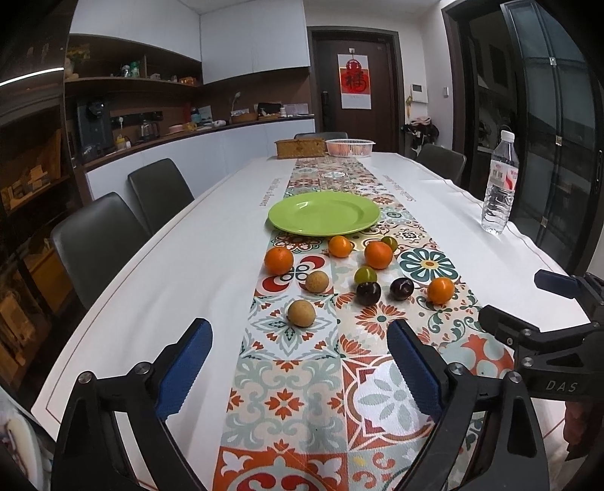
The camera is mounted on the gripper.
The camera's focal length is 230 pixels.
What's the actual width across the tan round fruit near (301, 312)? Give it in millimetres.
Around 29 mm.
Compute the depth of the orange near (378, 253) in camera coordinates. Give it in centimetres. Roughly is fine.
Around 29 cm.
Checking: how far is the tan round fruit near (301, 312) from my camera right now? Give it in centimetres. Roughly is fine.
Around 23 cm.
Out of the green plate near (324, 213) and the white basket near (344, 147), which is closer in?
The green plate.
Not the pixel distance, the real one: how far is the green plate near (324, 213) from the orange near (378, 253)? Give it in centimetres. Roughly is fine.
Around 20 cm.
